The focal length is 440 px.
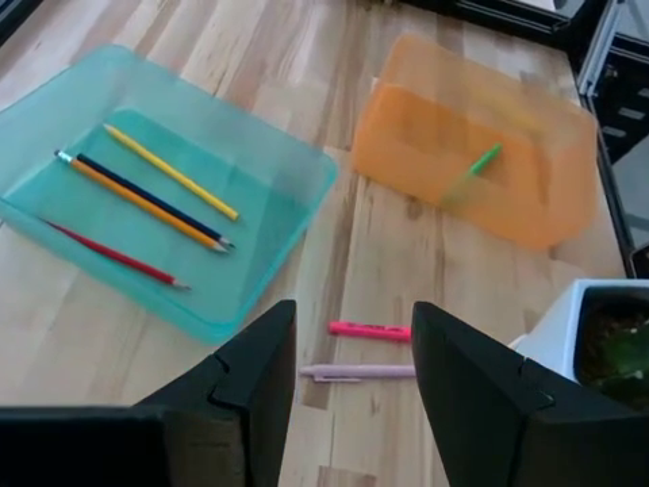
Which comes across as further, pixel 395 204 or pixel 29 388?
pixel 395 204

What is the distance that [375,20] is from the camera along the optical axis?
0.65 m

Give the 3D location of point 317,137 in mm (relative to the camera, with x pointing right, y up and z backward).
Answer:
(-9, 121, -500)

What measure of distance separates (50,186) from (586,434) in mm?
452

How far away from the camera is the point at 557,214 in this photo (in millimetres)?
435

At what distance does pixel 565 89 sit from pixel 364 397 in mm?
584

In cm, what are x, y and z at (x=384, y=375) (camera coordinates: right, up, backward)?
(5.1, -11.2, -37.1)

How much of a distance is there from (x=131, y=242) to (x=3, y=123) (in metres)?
0.13

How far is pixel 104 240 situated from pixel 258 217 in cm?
13.9

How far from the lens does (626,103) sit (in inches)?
30.57

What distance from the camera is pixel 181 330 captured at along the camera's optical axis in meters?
0.35

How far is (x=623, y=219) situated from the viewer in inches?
21.19

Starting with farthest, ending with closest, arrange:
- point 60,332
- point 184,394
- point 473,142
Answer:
1. point 473,142
2. point 60,332
3. point 184,394

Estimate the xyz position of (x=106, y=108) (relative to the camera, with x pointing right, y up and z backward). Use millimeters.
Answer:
(-224, 138, -445)

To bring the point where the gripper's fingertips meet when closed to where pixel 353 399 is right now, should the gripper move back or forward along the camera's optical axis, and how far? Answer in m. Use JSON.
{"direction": "forward", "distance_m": 0.248}

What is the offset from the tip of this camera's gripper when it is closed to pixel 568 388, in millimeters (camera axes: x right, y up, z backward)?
(27, -2, 45)

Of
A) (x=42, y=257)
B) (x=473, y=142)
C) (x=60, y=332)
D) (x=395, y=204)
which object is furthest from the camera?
(x=473, y=142)

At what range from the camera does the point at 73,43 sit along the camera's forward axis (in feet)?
1.62

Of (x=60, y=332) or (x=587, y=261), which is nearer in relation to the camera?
(x=60, y=332)

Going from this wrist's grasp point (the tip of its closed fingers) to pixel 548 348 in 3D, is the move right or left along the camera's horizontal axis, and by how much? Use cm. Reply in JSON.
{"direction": "right", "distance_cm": 13.7}

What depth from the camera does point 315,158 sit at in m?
0.40

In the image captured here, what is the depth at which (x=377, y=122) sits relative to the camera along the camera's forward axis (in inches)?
20.97

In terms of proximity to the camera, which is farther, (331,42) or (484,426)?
(331,42)

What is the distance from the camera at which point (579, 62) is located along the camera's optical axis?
0.71 meters

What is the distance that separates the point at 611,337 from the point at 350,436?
0.20 metres

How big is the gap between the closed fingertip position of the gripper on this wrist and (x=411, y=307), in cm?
31.4

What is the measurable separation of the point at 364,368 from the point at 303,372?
52mm
